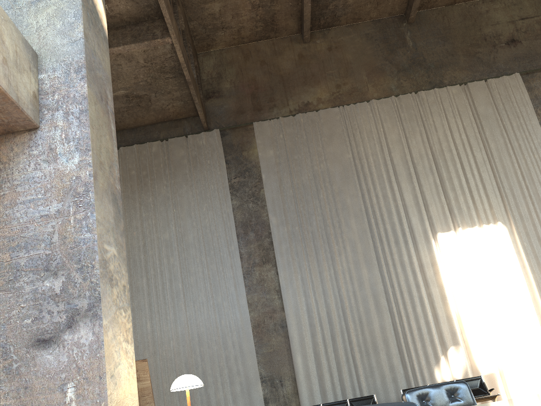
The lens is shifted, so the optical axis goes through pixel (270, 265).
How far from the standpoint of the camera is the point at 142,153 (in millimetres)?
13184

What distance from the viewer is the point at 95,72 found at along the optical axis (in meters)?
4.04

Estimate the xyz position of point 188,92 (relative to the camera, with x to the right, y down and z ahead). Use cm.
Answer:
(-221, -469, 1259)

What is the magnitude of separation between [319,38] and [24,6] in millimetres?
11689

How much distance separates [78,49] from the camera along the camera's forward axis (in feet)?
12.6

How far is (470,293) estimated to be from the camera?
11.5m

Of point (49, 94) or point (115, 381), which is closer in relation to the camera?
point (115, 381)

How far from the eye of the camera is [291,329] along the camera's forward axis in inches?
452

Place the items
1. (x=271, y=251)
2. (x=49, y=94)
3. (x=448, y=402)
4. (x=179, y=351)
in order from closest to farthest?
(x=49, y=94), (x=448, y=402), (x=179, y=351), (x=271, y=251)

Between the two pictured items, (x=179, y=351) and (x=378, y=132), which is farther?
(x=378, y=132)

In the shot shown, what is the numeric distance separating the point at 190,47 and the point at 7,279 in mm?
11439

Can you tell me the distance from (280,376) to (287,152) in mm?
6038

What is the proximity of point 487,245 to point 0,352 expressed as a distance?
11.4m

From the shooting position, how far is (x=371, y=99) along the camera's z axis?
13389 mm

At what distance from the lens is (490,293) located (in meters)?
11.5

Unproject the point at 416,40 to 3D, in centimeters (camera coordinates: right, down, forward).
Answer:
(436, -673, 1387)

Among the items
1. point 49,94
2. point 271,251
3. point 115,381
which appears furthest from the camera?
point 271,251

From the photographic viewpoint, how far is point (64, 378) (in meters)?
3.08

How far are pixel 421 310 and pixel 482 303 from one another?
1.47 m

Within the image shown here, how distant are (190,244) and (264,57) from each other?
628 centimetres

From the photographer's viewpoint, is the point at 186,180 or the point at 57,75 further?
the point at 186,180

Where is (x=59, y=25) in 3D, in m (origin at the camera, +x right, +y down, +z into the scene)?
(-1.78, -2.04, 3.93)

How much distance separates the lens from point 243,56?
14.1 metres
